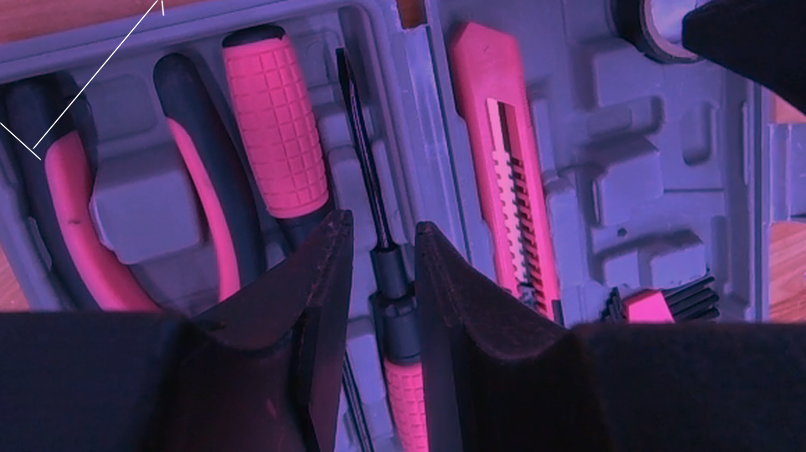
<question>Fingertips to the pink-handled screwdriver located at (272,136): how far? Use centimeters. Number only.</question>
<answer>4.0</answer>
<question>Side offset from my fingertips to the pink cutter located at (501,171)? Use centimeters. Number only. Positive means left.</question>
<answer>-4.0</answer>
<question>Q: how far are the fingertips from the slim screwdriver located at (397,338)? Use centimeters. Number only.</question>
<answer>5.4</answer>
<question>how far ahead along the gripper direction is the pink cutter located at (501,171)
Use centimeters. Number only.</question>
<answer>3.5</answer>
